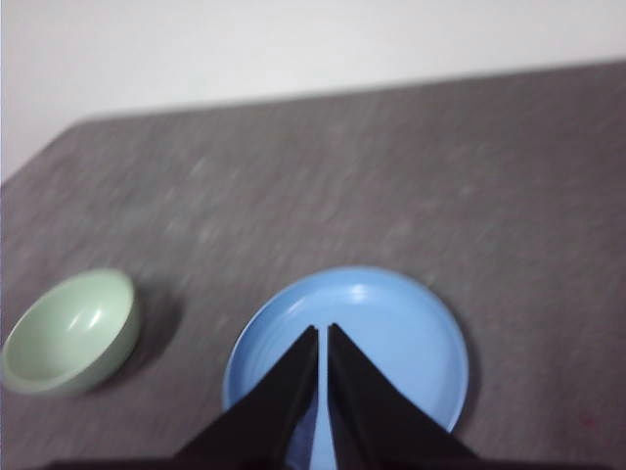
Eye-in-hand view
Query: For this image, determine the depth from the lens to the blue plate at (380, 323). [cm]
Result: ~40.0cm.
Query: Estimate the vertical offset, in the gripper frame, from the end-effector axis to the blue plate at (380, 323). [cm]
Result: Down 14.9cm.
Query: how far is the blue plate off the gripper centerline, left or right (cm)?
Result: Right 5.4cm.
